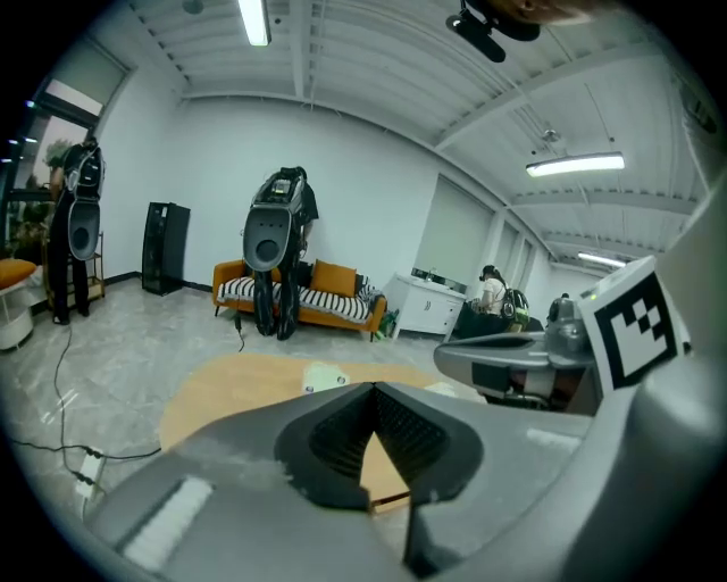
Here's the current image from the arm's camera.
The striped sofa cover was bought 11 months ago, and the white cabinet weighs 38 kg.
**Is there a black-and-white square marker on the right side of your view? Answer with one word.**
Yes

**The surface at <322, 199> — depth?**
1.83 m.

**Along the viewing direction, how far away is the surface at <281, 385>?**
0.46 m.

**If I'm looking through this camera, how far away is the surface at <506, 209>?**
2.50 m.

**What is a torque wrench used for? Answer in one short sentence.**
It is used to tighten bolts or nuts to a specific torque.

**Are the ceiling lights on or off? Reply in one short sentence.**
The ceiling lights are on.

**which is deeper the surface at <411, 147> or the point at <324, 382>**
The surface at <411, 147>.

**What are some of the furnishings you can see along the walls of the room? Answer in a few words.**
A sofa, a white cabinet and a black cabinet.

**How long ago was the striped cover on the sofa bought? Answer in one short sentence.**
The striped cover was bought 11 months ago.

